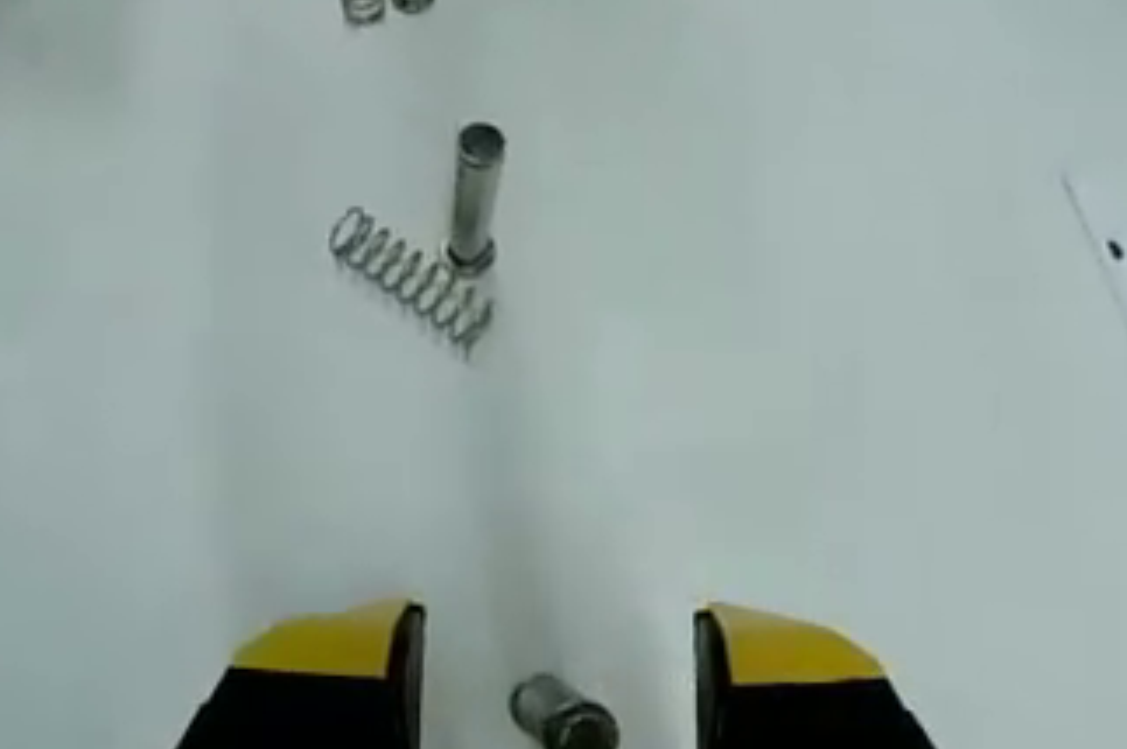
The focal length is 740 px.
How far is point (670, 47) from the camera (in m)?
0.273
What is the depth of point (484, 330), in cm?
21.4
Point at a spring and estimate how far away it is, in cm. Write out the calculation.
Pixel: (425, 285)
Edges: (336, 222), (483, 329)
Size in the image = √((483 − 336)² + (329 − 222)²) = 182 px
Real size ≈ 5.6 cm
Distance from the camera = focal length × real size ÷ size in the image = 740 × 5.6 ÷ 182 = 22.8 cm
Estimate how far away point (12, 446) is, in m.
0.174
